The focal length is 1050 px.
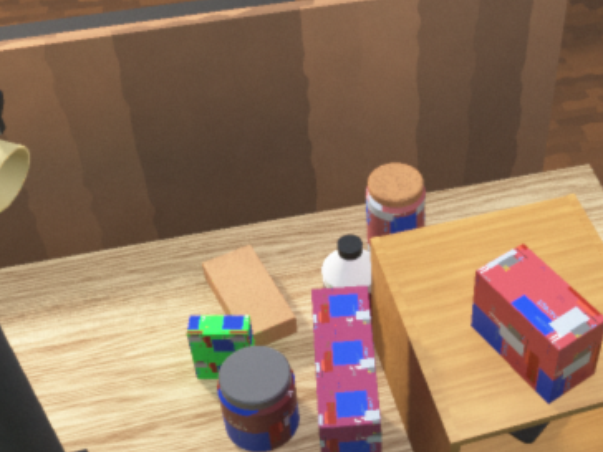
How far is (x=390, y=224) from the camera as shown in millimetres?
1312

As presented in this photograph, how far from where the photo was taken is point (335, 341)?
103.6 centimetres

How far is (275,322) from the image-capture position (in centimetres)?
130.1

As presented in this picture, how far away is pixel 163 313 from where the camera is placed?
136.4 centimetres

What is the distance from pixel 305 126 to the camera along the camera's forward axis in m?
1.594

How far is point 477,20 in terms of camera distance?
1510 mm

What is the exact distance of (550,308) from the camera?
0.975 meters

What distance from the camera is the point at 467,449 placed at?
1180 millimetres

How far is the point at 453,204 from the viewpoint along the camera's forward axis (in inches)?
57.72
